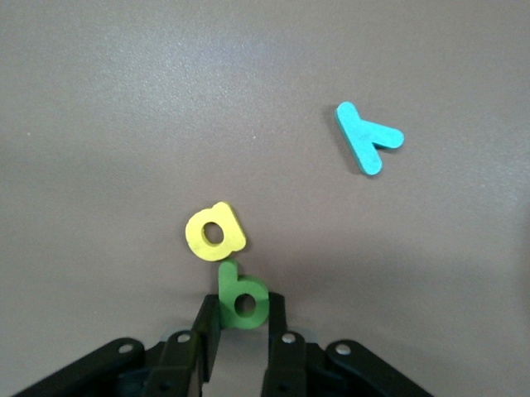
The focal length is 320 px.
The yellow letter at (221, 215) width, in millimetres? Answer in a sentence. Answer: The physical width of the yellow letter at (221, 215) comes out to 26 mm.
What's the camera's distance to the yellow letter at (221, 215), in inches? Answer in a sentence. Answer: From the lens, the yellow letter at (221, 215) is about 5.9 in away.
